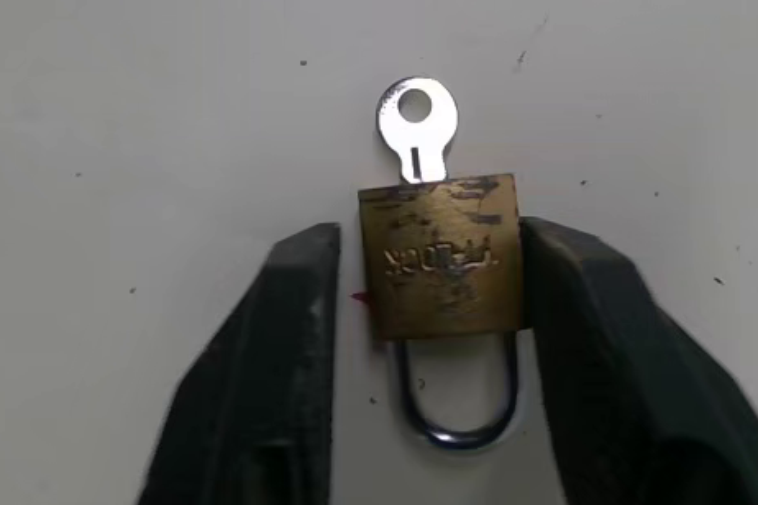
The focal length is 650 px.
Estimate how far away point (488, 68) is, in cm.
10.6
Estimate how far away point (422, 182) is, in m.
0.098
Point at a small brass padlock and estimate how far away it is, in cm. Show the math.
Position in the image: (440, 238)
Endpoints: (429, 79), (455, 447)
Apparent span = √((455 − 429)² + (447 − 79)²) = 369 px
Real span ≈ 5.8 cm
Depth = focal length × real span / apparent span = 650 × 5.8 / 369 = 10.2 cm
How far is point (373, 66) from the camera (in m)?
0.106
